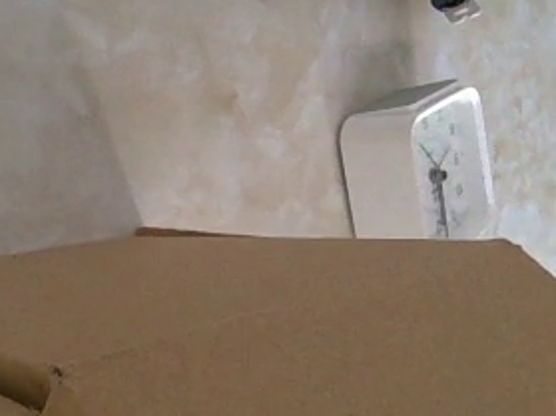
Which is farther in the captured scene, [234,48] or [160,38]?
[234,48]

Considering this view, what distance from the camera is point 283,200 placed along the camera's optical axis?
1.280 ft

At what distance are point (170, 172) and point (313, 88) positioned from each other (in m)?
0.108

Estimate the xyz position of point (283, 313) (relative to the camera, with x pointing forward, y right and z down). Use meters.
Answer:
(0.158, 0.001, 0.021)

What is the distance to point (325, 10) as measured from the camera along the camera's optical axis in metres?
0.411

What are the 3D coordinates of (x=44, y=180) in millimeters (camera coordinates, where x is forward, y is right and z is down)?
(282, -86, -10)

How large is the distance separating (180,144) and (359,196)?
12.3cm

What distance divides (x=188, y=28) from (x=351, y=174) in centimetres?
12.9

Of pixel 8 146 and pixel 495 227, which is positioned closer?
pixel 8 146

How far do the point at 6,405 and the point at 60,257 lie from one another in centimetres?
13.2

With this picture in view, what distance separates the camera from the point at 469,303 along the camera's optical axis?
0.191m

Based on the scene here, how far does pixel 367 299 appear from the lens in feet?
0.576

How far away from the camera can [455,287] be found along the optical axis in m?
0.197

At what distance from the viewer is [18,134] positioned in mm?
273

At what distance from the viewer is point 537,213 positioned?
0.620 metres

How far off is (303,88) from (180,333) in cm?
27.3

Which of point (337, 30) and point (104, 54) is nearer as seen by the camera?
point (104, 54)

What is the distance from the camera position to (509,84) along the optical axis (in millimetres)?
577

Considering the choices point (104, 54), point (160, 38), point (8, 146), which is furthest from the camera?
point (160, 38)

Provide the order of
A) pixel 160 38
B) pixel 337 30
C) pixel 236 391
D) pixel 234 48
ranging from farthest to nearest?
pixel 337 30 > pixel 234 48 > pixel 160 38 > pixel 236 391

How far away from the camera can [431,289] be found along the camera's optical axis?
19.1 cm

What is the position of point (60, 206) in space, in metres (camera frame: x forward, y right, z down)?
(0.288, -0.082, -0.001)

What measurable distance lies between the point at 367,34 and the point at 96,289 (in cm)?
29.5
